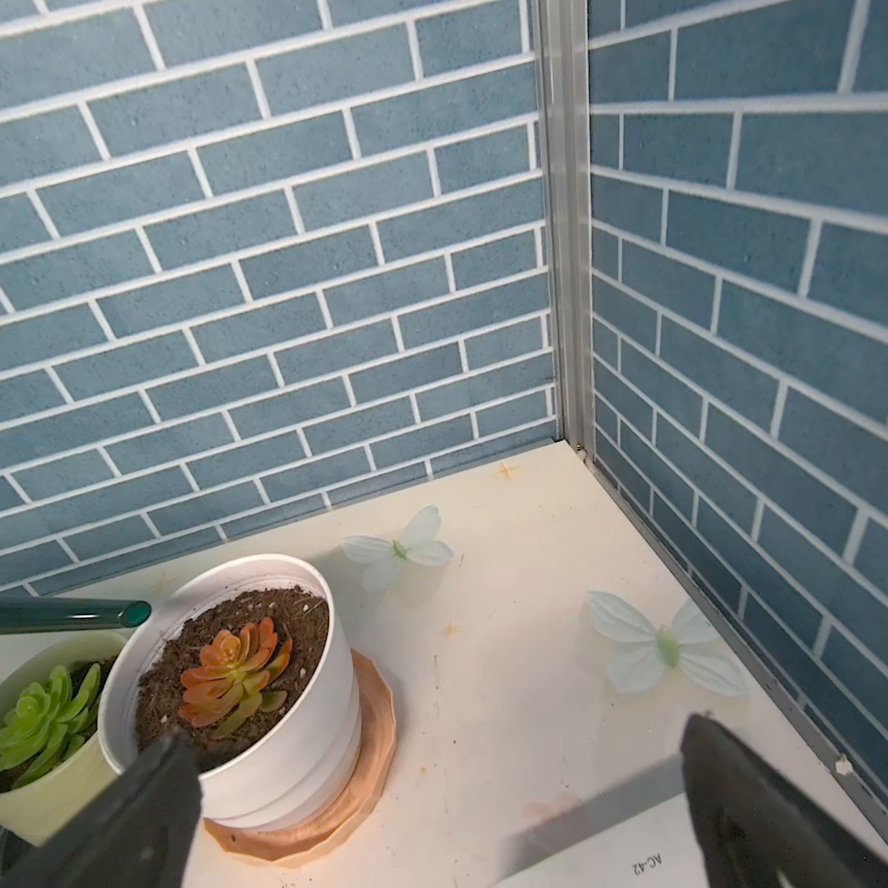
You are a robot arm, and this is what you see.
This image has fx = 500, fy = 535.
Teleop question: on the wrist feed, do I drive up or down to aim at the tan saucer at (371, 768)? Move the hand down.
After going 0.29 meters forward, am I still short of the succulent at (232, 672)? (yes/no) no
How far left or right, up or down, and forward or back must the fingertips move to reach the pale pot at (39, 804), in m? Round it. You'd move 0.22 meters to the left, 0.19 meters down and 0.10 meters forward.
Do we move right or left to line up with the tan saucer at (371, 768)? Left!
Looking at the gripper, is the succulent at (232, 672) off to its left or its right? The succulent at (232, 672)? left.
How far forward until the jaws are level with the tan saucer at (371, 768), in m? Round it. Approximately 0.15 meters.
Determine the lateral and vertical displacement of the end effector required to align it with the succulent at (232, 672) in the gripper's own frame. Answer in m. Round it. To center the succulent at (232, 672) on the tool axis, the gripper moves 0.11 meters to the left and 0.14 meters down.
